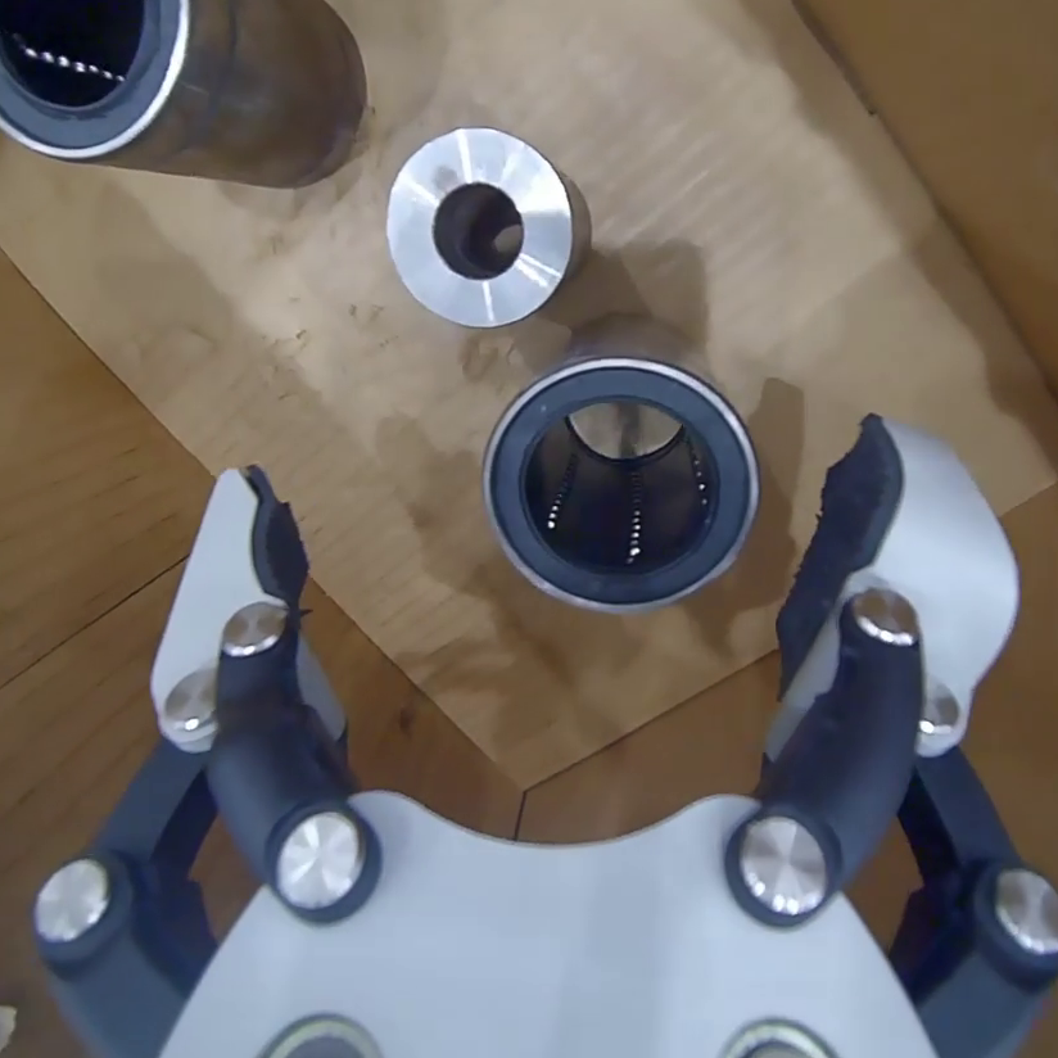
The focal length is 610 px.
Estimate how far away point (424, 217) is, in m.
0.118
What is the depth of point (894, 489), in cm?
8.2
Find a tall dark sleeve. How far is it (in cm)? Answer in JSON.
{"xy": [166, 55], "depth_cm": 9.6}
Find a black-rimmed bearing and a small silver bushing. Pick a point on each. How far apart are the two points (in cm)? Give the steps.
Black-rimmed bearing: at (623, 484), depth ≈ 16.1 cm
Small silver bushing: at (485, 231), depth ≈ 14.3 cm
Offset across the image ≈ 6.9 cm
Depth offset = 16.1 - 14.3 = 1.8 cm
Distance = sqrt(offset across the image^2 + depth offset^2) = sqrt(6.9^2 + 1.8^2) = 7.1 cm
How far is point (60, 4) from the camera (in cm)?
10.9
